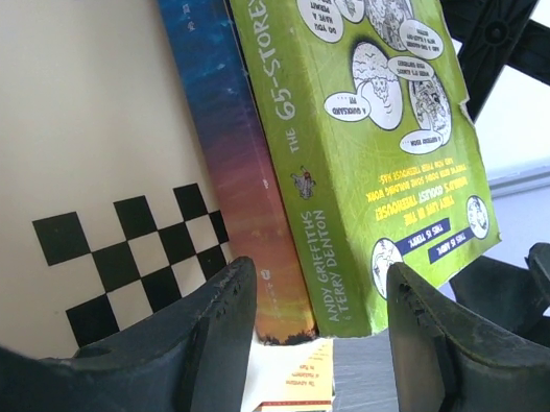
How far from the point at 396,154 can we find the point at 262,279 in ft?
0.23

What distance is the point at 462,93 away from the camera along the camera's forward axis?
0.734ft

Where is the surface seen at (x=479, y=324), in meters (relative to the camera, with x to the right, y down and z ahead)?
(0.041, 0.024, 0.085)

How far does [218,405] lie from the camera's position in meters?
0.10

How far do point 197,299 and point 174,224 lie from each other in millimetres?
56

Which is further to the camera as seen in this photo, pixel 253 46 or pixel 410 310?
pixel 253 46

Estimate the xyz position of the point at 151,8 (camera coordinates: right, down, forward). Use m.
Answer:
(-0.043, -0.070, 0.167)

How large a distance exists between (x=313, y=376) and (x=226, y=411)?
0.40 m

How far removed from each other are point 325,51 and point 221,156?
52 millimetres

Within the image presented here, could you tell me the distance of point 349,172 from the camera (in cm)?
15.4

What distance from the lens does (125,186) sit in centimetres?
14.5

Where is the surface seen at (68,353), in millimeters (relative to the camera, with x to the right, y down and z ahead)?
(-52, 37, 120)

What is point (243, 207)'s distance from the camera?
0.16m

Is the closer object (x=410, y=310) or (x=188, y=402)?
(x=188, y=402)

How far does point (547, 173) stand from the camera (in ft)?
2.29

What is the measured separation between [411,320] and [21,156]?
4.15 inches

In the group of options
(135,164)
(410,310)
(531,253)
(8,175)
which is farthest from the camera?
(531,253)

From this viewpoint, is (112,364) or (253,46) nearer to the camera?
(112,364)

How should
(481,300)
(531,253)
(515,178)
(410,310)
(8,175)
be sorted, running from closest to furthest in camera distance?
(410,310) < (8,175) < (531,253) < (481,300) < (515,178)

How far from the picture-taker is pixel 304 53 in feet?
0.49

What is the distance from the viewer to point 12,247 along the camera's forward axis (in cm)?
11.6

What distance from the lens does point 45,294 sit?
11.9cm

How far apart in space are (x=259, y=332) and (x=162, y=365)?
0.11m
